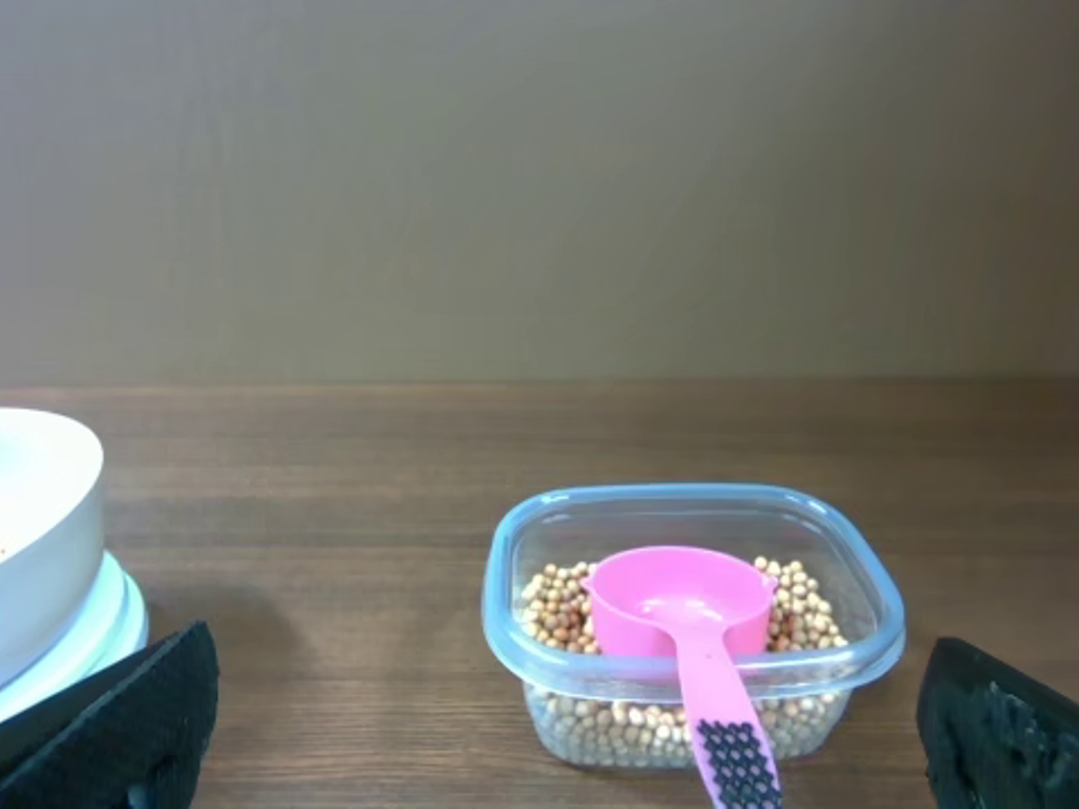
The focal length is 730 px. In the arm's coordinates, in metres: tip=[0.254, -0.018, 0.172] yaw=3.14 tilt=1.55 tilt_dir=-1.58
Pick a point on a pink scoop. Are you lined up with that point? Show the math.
Pink scoop: pixel (679, 596)
Where the gripper would land if lowered vertically: below the picture
Gap right in the picture: about 0.051 m
Gap up in the picture: about 0.183 m
Picture right, in the arm's axes = (cos(yaw), sin(yaw)) = (cos(3.14), sin(3.14)) = (-1.000, 0.002)
Picture up, in the arm's axes = (-sin(yaw), cos(yaw)) = (-0.002, -1.000)
Move = gap right * picture right + gap up * picture up = 0.051 * (-1.000, 0.002) + 0.183 * (-0.002, -1.000) = (-0.051, -0.183) m
Goal = tip + move = (0.254, -0.018) + (-0.051, -0.183) = (0.203, -0.201) m
Length of the move = sqrt((-0.051)^2 + (-0.183)^2) = 0.190 m
Lined up (within 0.02 m)? 0.190 >= 0.02, so no
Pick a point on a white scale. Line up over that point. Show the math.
White scale: pixel (106, 632)
Where the gripper would land if lowered vertically: below the picture
Gap right in the picture: about -0.195 m
Gap up in the picture: about 0.164 m
Picture right, in the arm's axes = (cos(yaw), sin(yaw)) = (cos(3.14), sin(3.14)) = (-1.000, 0.002)
Picture up, in the arm's axes = (-sin(yaw), cos(yaw)) = (-0.002, -1.000)
Move = gap right * picture right + gap up * picture up = -0.195 * (-1.000, 0.002) + 0.164 * (-0.002, -1.000) = (0.195, -0.164) m
Goal = tip + move = (0.254, -0.018) + (0.195, -0.164) = (0.449, -0.182) m
Length of the move = sqrt(0.195^2 + (-0.164)^2) = 0.255 m
Lined up before the move (within 0.02 m)? 0.255 >= 0.02, so no
